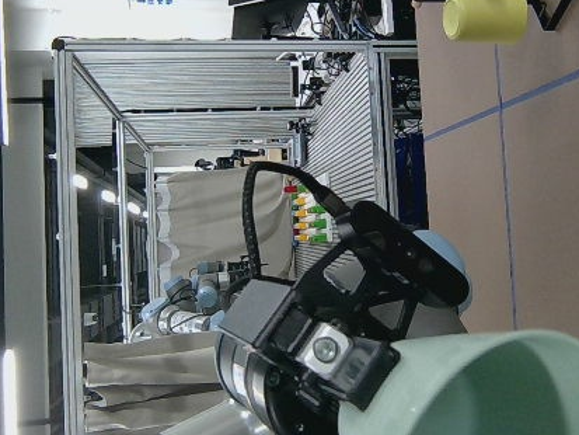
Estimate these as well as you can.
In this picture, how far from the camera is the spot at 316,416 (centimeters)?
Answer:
34.0 cm.
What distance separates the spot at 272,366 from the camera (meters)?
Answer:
0.340 m.
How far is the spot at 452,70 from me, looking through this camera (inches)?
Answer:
47.8 in.
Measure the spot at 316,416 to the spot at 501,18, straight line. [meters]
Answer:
0.590 m.
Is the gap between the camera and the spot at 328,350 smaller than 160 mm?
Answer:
Nope.
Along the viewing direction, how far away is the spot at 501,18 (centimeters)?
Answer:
75.7 cm.
